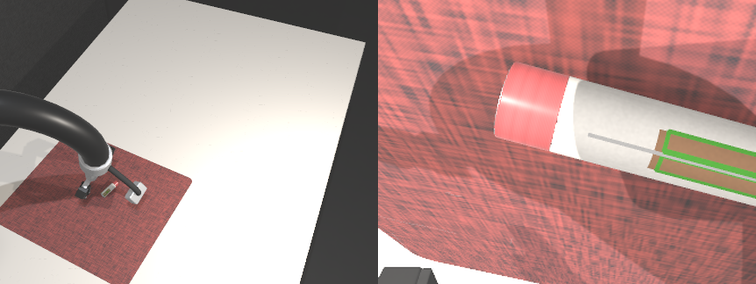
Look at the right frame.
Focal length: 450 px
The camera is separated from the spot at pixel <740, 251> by 14.9 cm.
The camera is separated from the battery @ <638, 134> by 7.6 cm.
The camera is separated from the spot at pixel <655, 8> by 6.5 cm.
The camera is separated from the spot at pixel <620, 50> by 7.5 cm.
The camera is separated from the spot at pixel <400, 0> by 7.7 cm.
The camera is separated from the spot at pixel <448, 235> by 22.3 cm.
